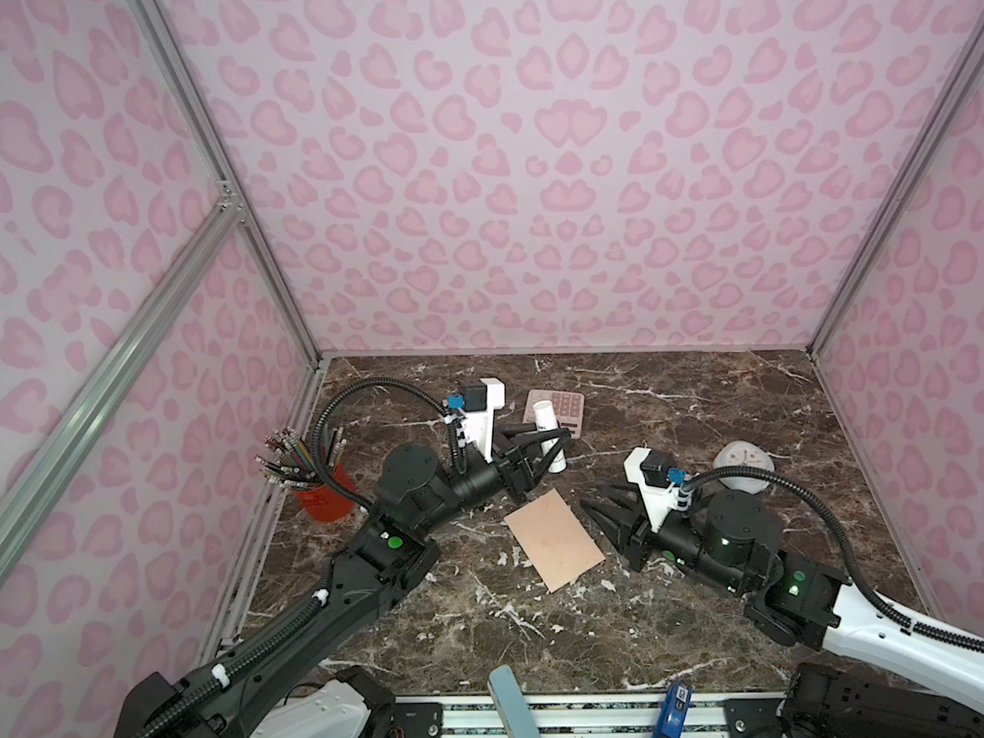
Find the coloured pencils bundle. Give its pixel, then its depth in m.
(287, 459), 0.860 m
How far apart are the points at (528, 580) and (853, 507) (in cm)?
61.2
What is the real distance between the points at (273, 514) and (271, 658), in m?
0.611
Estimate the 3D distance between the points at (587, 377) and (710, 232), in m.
0.390
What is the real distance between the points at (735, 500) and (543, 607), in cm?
45.0
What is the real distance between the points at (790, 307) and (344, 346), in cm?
103.6
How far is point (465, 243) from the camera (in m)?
1.057
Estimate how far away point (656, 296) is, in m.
1.162
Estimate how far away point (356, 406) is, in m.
1.138
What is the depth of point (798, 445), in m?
1.061
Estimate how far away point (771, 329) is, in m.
1.231
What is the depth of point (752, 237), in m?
1.053
